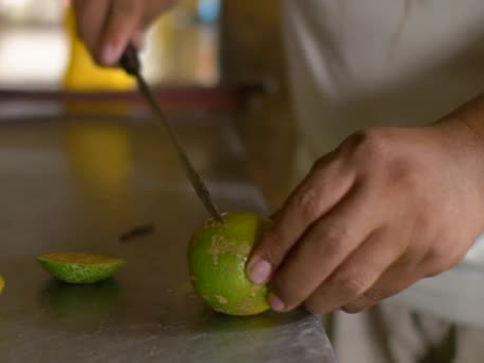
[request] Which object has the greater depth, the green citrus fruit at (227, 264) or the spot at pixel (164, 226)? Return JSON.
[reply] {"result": "spot at pixel (164, 226)"}
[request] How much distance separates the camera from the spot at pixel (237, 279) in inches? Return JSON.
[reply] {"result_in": 25.9}
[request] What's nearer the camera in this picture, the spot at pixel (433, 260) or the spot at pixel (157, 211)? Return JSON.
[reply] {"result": "spot at pixel (433, 260)"}
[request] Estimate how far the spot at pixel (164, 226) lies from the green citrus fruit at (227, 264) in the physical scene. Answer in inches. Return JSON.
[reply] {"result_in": 7.8}
